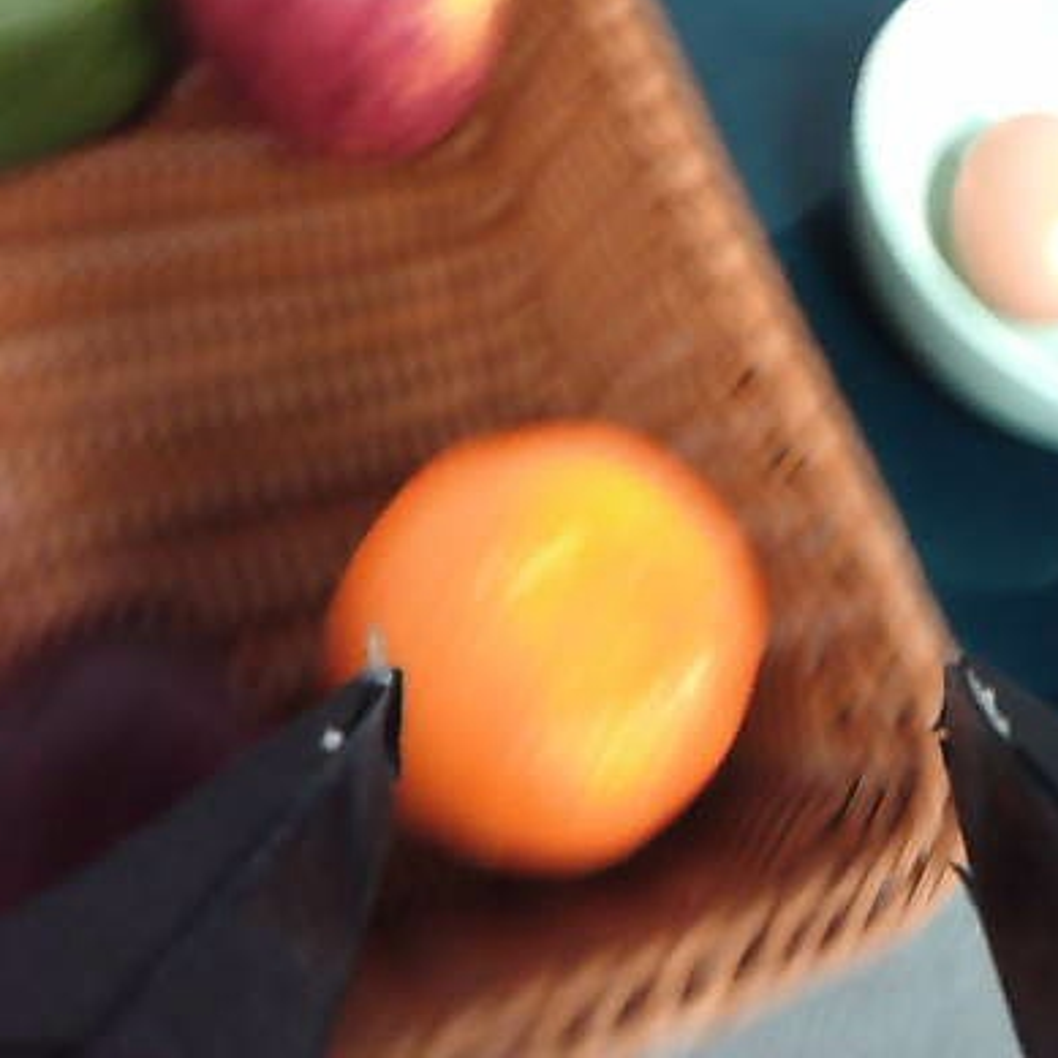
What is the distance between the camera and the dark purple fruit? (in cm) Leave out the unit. 18.1
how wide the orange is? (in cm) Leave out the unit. 7.2
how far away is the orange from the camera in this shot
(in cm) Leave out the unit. 20.7
